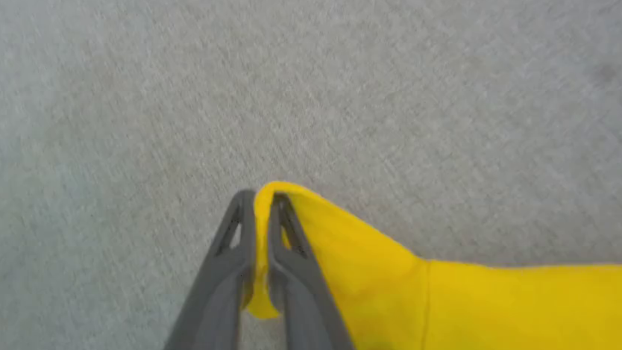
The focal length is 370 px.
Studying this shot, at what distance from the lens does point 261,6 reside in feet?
0.589

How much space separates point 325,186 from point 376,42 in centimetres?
7.1

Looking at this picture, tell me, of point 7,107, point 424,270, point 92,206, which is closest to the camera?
point 424,270

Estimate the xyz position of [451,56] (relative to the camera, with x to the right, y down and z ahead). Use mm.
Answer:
(59, -50, 165)

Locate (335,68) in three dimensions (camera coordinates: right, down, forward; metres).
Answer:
(0.011, -0.047, 0.165)

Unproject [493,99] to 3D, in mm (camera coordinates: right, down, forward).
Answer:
(71, -30, 158)

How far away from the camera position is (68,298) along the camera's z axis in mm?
145

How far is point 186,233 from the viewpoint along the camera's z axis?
0.147 metres

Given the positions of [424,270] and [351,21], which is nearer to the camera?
[424,270]

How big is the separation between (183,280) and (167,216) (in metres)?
0.028

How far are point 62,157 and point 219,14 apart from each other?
10.7 cm

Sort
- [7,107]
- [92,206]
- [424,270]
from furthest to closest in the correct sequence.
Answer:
[7,107] → [92,206] → [424,270]

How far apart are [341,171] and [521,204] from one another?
0.207ft

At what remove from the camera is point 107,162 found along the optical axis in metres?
0.161

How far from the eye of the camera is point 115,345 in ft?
0.449

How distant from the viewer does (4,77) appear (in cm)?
18.5

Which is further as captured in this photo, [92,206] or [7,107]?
[7,107]

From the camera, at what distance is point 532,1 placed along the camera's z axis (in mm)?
174

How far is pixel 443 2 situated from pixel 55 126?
19.7 centimetres

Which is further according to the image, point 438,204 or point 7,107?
point 7,107

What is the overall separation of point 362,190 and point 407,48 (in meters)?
0.068

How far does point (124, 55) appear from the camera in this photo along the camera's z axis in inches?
7.00

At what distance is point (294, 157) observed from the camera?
0.502 feet
